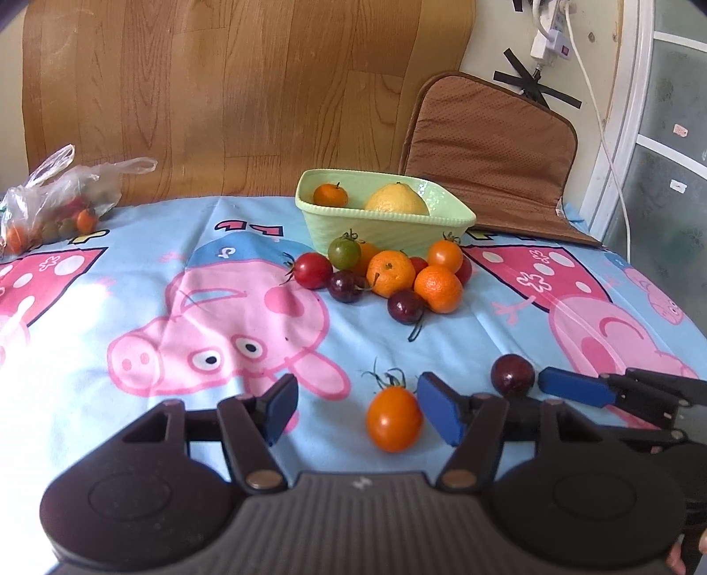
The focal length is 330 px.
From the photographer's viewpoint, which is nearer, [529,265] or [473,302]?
[473,302]

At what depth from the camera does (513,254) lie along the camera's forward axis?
368mm

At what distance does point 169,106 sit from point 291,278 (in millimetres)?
366

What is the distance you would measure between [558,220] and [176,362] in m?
0.66

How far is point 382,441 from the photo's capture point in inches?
5.70

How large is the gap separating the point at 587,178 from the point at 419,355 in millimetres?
695

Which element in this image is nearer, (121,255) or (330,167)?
(121,255)

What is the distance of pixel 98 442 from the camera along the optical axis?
0.12m

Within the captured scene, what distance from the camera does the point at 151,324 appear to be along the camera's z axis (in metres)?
0.20

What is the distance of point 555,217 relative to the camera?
21.71 inches

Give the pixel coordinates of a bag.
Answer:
(52,198)

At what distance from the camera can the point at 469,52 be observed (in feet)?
1.30

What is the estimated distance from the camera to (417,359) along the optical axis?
8.19 inches

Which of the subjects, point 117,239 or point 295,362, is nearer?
point 295,362

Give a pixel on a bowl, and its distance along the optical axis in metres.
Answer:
(381, 225), 0.270 metres

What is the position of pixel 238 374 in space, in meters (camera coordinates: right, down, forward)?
(-0.069, 0.039, 0.173)

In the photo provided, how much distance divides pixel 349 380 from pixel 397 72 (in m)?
0.45

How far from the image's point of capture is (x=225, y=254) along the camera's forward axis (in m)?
0.28

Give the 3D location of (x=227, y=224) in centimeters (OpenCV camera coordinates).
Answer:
(-14.6, -8.7, 33.0)
